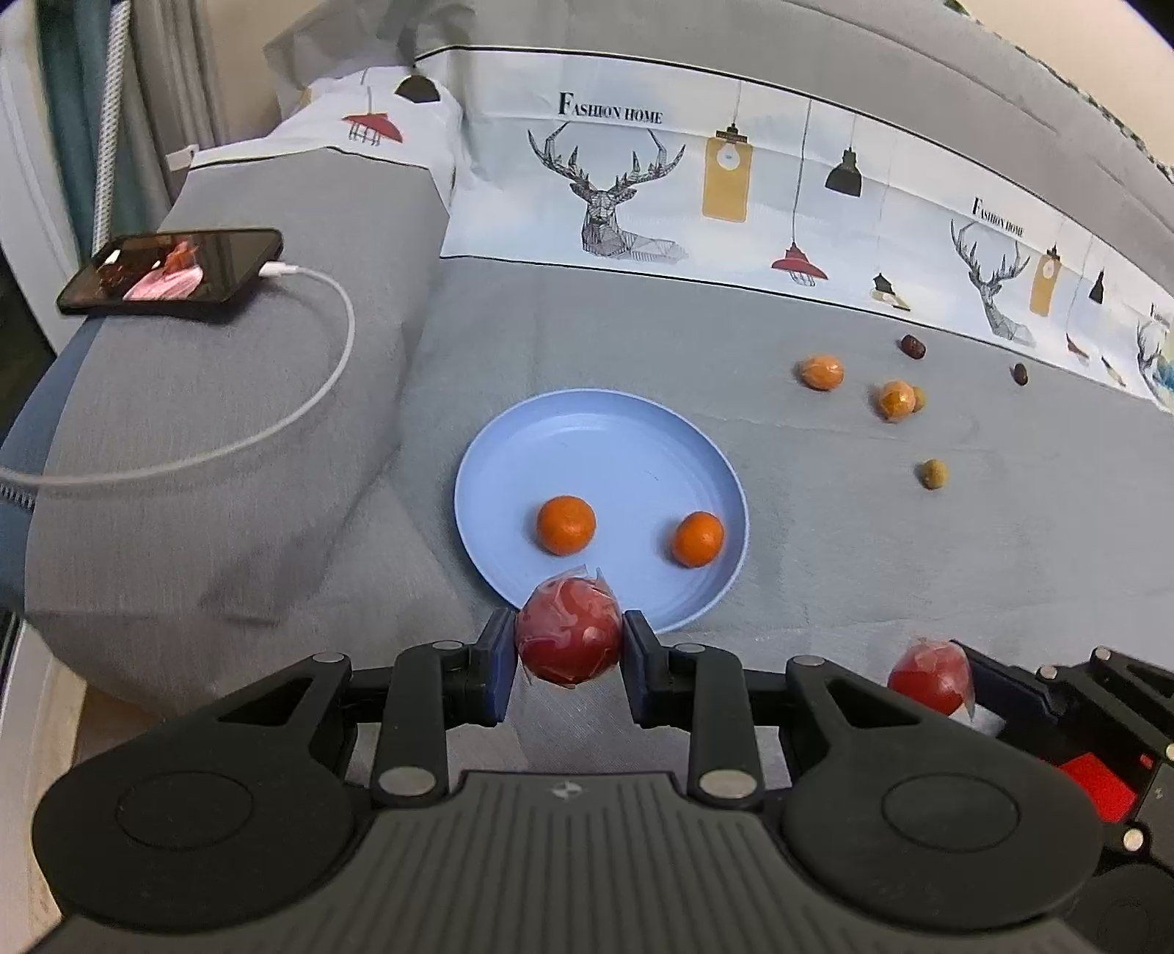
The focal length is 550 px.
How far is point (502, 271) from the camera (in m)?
0.54
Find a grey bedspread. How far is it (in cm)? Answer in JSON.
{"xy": [843, 529], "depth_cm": 39.4}
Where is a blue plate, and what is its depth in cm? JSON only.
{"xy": [624, 434], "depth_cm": 41.5}
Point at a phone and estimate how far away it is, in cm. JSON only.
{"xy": [172, 273], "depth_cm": 23.8}
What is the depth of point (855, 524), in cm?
39.8
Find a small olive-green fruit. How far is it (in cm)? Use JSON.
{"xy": [919, 398], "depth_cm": 47.6}
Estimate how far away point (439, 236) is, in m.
0.45
